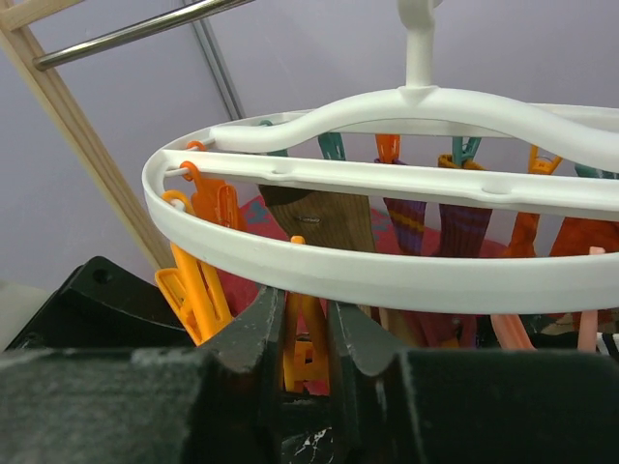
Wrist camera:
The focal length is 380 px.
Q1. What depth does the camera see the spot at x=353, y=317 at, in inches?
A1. about 3.9 in

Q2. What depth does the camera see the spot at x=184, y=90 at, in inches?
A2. about 32.2 in

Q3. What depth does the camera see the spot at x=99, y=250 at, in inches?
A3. about 30.2 in

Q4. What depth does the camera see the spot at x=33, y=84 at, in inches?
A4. about 12.0 in

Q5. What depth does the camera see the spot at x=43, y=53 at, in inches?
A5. about 12.0 in

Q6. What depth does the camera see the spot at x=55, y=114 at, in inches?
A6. about 12.4 in

